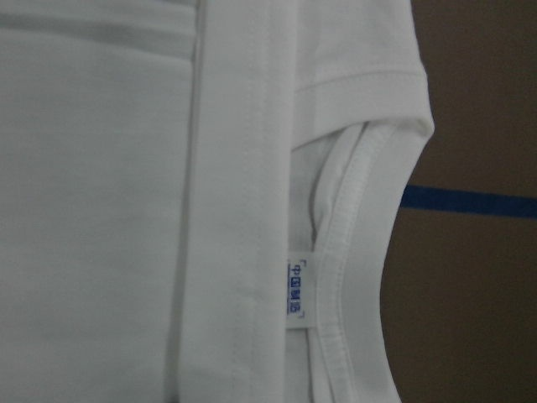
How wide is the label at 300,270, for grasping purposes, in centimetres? Around 1.1cm.
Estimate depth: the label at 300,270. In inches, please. Around 6.0in.
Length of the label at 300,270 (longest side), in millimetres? Around 29mm.
